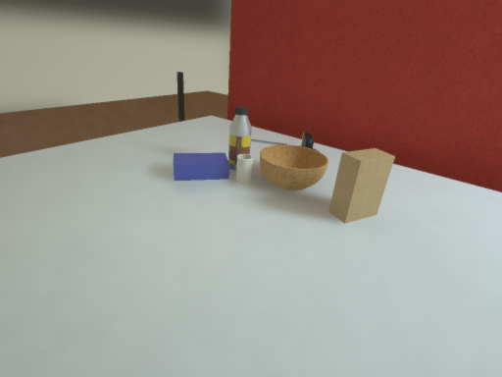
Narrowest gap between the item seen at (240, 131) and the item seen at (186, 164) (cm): 0.9
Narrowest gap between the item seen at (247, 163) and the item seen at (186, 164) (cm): 1.6
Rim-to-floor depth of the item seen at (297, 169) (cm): 6.0
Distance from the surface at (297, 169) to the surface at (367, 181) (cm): 13.2
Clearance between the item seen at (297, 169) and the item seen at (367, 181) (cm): 6.3
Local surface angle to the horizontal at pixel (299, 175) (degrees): 83
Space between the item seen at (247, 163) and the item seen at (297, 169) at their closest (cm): 1.5
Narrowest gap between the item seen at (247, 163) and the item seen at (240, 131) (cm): 3.8
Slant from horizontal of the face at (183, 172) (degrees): 90
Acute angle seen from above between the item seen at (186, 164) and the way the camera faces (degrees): 75
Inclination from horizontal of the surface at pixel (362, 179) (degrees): 89
